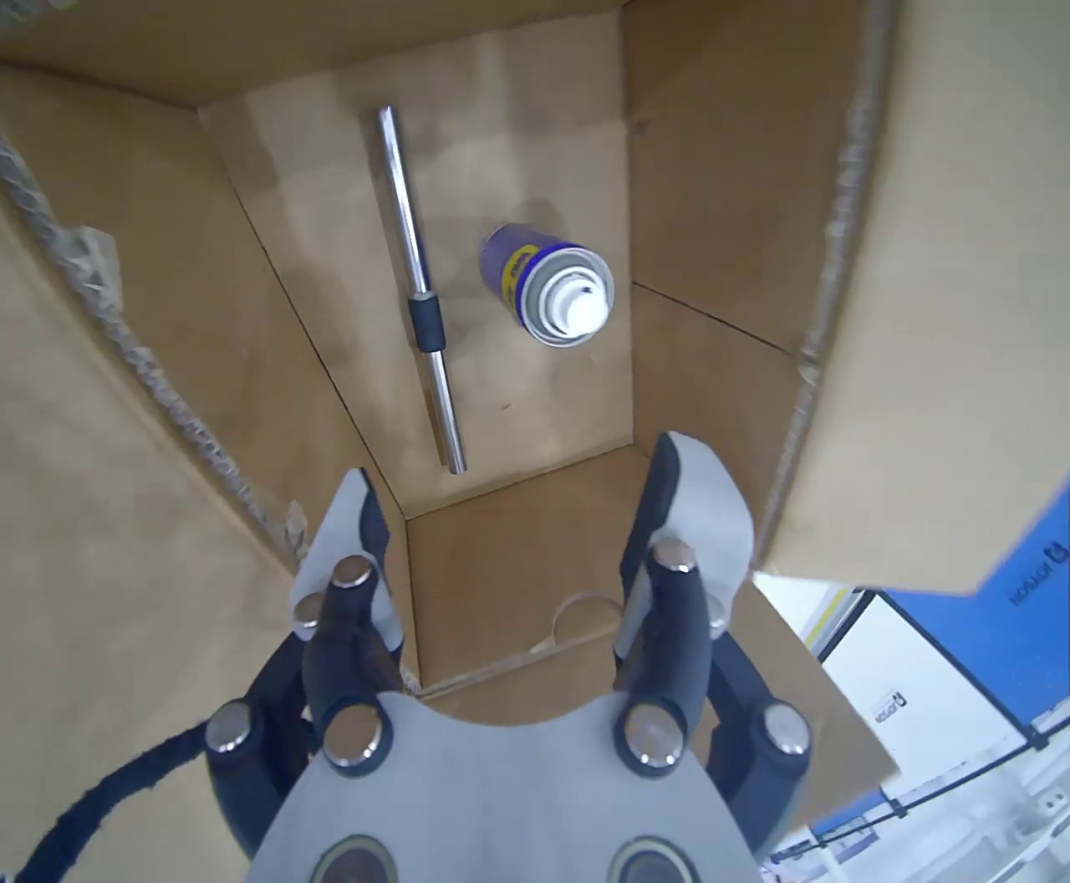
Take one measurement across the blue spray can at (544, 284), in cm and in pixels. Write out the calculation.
True size ≈ 4.4 cm
Edge pixels: (527, 333), (560, 241)
Apparent size = √((560 − 527)² + (333 − 241)²) = 98 px
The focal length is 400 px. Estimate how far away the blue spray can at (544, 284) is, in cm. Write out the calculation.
Distance from the camera = focal length × true size / apparent size = 400 × 4.4 / 98 = 18.0 cm
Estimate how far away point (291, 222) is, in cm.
21.6
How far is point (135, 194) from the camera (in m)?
0.115
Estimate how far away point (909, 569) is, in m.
0.218
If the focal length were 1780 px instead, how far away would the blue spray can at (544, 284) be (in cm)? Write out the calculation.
Distance from the camera = focal length × true size / apparent size = 1780 × 4.4 / 98 = 79.9 cm
